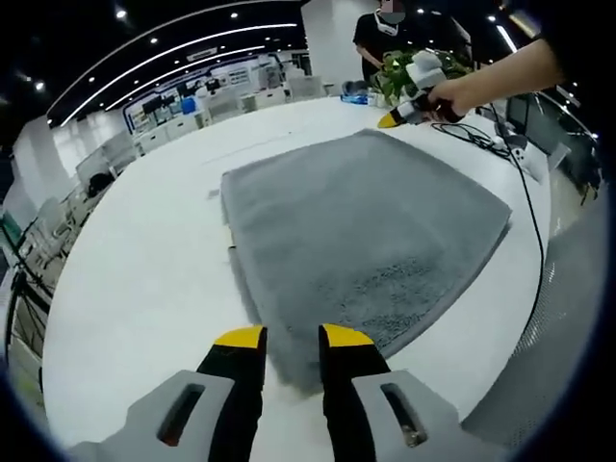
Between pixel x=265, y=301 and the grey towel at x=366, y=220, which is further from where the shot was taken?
the grey towel at x=366, y=220

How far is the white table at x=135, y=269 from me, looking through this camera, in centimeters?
~20.4 cm

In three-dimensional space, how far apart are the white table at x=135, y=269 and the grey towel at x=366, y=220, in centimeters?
~30.3 cm

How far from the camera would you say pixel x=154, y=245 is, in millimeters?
~234 mm

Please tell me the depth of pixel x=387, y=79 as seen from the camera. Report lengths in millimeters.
~546 mm

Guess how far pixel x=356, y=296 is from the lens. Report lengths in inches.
~6.1 in

